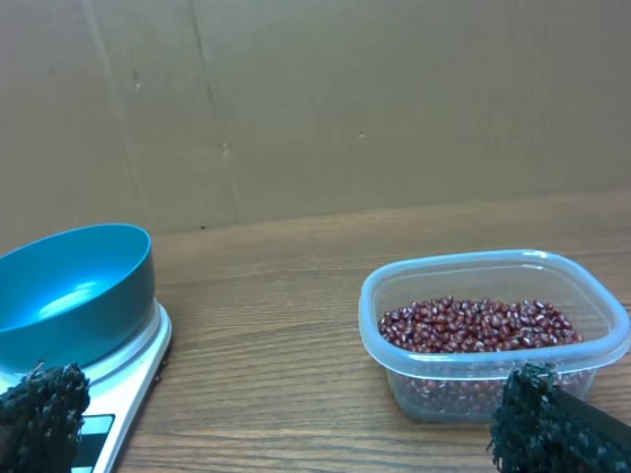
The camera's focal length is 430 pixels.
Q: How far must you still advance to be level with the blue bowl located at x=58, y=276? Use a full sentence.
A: The approach depth from the fingertips to the blue bowl located at x=58, y=276 is about 29.7 cm.
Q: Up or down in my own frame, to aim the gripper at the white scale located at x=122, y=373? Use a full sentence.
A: To aim directly at the white scale located at x=122, y=373, the end effector must shift, in its own frame, down.
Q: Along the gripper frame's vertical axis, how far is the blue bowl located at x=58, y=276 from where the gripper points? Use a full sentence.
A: The up/down move of the end effector in its own frame that lines it up with the blue bowl located at x=58, y=276 is 14.5 cm down.
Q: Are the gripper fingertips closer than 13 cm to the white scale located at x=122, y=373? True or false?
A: False.
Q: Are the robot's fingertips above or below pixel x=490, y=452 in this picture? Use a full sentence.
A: In the picture, the robot's fingertips are above pixel x=490, y=452.
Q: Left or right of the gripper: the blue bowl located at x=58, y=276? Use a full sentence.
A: To center on the blue bowl located at x=58, y=276, the arm must translate left.
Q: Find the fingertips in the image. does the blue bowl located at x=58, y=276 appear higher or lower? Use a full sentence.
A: In the image, the blue bowl located at x=58, y=276 appears higher than the fingertips.
